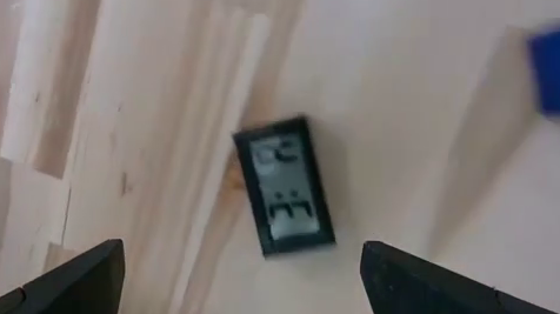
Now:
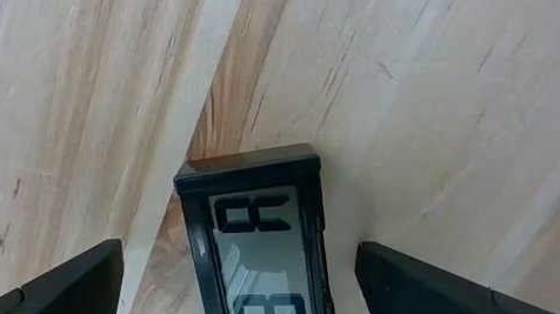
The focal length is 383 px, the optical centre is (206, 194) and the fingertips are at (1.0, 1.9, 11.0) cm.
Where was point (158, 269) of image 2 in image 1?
[222, 198]
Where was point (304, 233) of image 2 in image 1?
[304, 162]
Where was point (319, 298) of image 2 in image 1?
[318, 202]
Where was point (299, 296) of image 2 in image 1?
[306, 202]
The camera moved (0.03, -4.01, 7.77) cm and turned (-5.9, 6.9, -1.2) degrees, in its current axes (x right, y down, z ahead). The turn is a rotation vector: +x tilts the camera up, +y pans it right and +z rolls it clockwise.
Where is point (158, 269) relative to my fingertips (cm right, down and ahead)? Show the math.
Same point in image 1: (222, 198)
Lens distortion: small
With the camera's turn undone = (222, 198) rotated by (5.9, -6.9, 1.2) degrees = (176, 158)
Parallax in y = 158 − 269 = -111 px
Pixels from centre = 158 − 194 = -36 px
Depth = (focal length × move down − pixels from centre × move ahead) / parallax = (383 × (-4.01) − (-36) × 7.77) / (-111) = (-1535.83 − (-279.72)) / (-111) = -1256.11 / (-111) = 11.3 cm
Right of the camera = (x − centre x) × depth / focal length = (158 − 206) × 11.3 / 383 = -1.4 cm
Down from the camera = (y − centre y) × depth / focal length = (269 − 194) × 11.3 / 383 = 2.2 cm
From the fingertips = (right, down, depth) − fingertips = (-1.4, 2.2, 11.3) − (1.0, 1.9, 11.0) = (-2.4, 0.3, 0.3) cm
If I closed now, would that point be between the fingertips? maybe
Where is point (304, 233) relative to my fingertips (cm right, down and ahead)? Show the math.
Same point in image 1: (304, 162)
Lens distortion: small
With the camera's turn undone = (304, 162) rotated by (5.9, -6.9, 1.2) degrees = (258, 125)
Parallax in y = 125 − 233 = -108 px
Pixels from centre = 125 − 194 = -69 px
Depth = (focal length × move down − pixels from centre × move ahead) / parallax = (383 × (-4.01) − (-69) × 7.77) / (-108) = (-1535.83 − (-536.13)) / (-108) = -999.7 / (-108) = 9.3 cm
Right of the camera = (x − centre x) × depth / focal length = (304 − 206) × 9.3 / 383 = 2.4 cm
Down from the camera = (y − centre y) × depth / focal length = (233 − 194) × 9.3 / 383 = 0.9 cm
From the fingertips = (right, down, depth) − fingertips = (2.4, 0.9, 9.3) − (1.0, 1.9, 11.0) = (1.4, -1.0, -1.7) cm
If I closed now, would that point be between the fingertips? maybe
